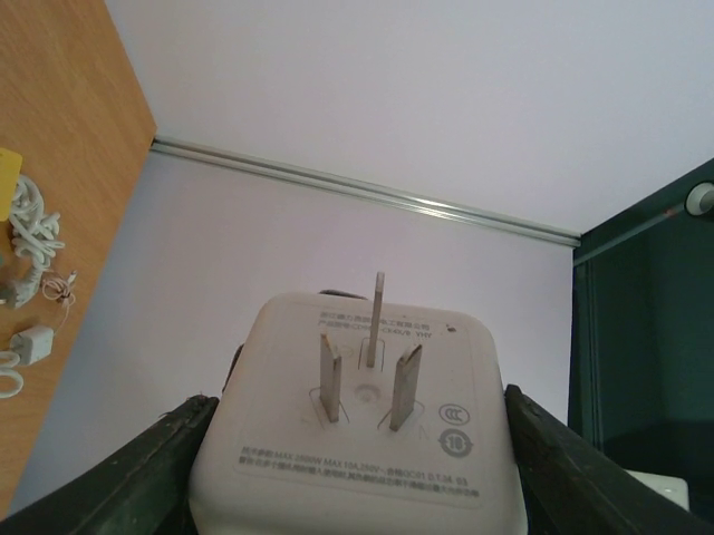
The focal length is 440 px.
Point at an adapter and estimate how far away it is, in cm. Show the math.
Position in the image: (360, 422)
Edge pixels: (220, 404), (503, 404)
Apparent span = 503 - 220 = 283 px
True span ≈ 5.7 cm
Depth = focal length × true span / apparent span = 440 × 5.7 / 283 = 8.9 cm
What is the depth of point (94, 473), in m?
0.07
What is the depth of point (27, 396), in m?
0.60
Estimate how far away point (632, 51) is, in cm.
53.8
